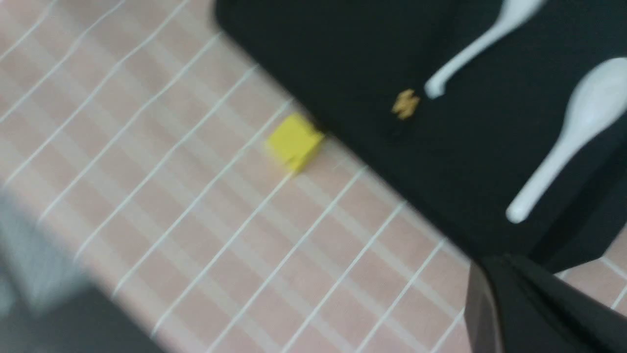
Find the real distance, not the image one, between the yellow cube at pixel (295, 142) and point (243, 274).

They're about 12.4 centimeters apart.

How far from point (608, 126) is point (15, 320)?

Best guess: 54.9 centimeters.

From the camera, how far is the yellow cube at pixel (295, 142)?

Depth: 39.1 centimeters.

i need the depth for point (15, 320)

About 38.5 centimeters.

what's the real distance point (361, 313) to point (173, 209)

19.1 centimeters

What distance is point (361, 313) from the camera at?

About 38.0 centimeters from the camera.

